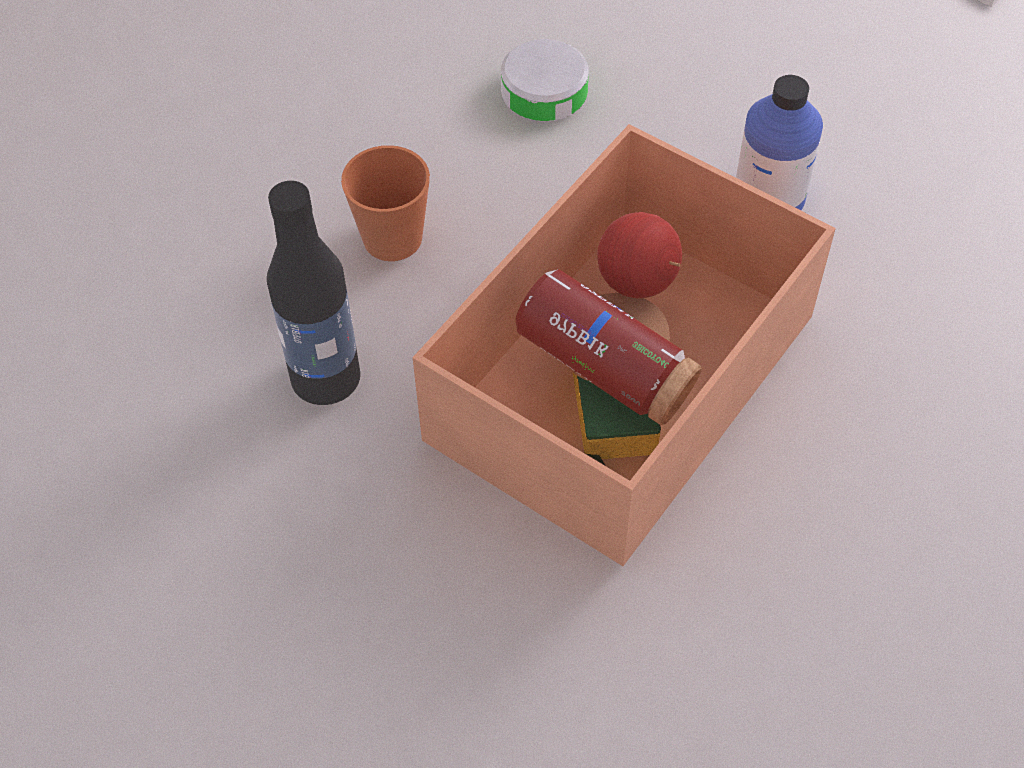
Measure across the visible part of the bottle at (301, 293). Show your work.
Real span ≈ 5.8 cm
Edges: (271, 301), (345, 284)
Apparent span = √((345 - 271)² + (301 - 284)²) = 76 px
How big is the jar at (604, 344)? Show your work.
Real span ≈ 14.7 cm
Edges: (528, 294), (685, 398)
Apparent span = √((685 - 528)² + (398 - 294)²) = 188 px
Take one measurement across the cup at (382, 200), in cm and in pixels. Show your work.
Real span ≈ 10.0 cm
Edges: (375, 257), (389, 145)
Apparent span = √((389 - 375)² + (257 - 145)²) = 113 px
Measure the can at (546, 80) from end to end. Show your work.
Real span ≈ 8.2 cm
Edges: (501, 80), (587, 80)
Apparent span = 587 - 501 = 86 px
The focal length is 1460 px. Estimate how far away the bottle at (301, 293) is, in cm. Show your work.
Depth = focal length × real span / apparent span = 1460 × 5.8 / 76 = 111.4 cm
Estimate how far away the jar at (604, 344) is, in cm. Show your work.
Depth = focal length × real span / apparent span = 1460 × 14.7 / 188 = 114.2 cm
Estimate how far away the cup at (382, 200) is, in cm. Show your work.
Depth = focal length × real span / apparent span = 1460 × 10.0 / 113 = 129.2 cm
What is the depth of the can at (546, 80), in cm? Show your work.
Depth = focal length × real span / apparent span = 1460 × 8.2 / 86 = 139.2 cm
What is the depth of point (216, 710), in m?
1.081
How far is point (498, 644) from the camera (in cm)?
110.8
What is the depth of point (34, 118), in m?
1.423
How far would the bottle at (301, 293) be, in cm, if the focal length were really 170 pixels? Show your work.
Depth = focal length × real span / apparent span = 170 × 5.8 / 76 = 13.0 cm
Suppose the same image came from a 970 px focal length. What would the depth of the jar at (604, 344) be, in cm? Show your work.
Depth = focal length × real span / apparent span = 970 × 14.7 / 188 = 75.8 cm
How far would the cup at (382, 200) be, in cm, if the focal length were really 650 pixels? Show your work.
Depth = focal length × real span / apparent span = 650 × 10.0 / 113 = 57.5 cm
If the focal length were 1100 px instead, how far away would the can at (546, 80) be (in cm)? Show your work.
Depth = focal length × real span / apparent span = 1100 × 8.2 / 86 = 104.9 cm
